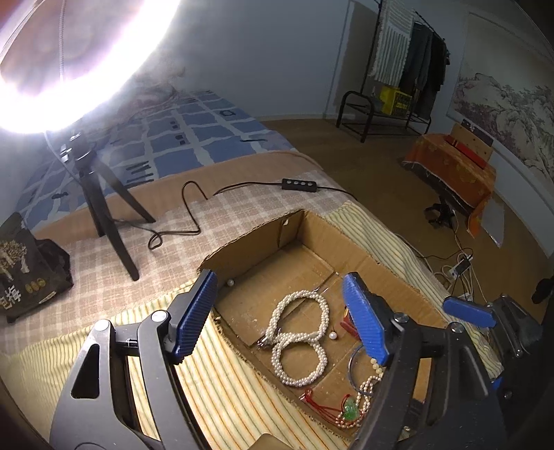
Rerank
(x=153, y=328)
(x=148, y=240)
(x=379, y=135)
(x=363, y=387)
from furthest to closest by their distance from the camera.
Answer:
(x=379, y=135)
(x=148, y=240)
(x=363, y=387)
(x=153, y=328)

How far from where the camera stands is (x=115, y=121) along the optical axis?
65.7cm

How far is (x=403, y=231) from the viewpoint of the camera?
87.7 cm

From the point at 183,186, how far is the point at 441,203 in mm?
1173

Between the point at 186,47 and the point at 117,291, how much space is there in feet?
4.737

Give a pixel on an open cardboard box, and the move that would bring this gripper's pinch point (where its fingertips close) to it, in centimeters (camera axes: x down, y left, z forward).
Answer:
(330, 244), offset (-0.1, -7.0, 14.2)

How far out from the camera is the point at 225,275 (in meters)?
0.238

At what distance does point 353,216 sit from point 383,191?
35.03 inches

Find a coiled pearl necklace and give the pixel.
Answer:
(297, 332)

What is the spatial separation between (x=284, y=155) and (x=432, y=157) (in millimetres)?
1264

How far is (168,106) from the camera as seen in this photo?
31.50 inches

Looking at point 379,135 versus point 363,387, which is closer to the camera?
point 363,387

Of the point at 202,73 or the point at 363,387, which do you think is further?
the point at 202,73

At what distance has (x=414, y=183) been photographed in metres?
1.226

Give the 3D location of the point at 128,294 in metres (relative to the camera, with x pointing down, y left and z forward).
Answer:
(0.101, 0.197, 0.220)

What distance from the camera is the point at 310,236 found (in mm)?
292

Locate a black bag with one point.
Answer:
[27,270]

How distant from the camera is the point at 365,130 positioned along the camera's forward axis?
4.971ft

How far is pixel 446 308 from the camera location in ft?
0.445

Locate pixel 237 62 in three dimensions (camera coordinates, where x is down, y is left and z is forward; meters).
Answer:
(-1.099, 0.287, 1.199)

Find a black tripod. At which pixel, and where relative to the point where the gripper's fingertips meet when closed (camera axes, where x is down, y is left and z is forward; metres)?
(103, 207), offset (-0.048, 0.213, 0.067)
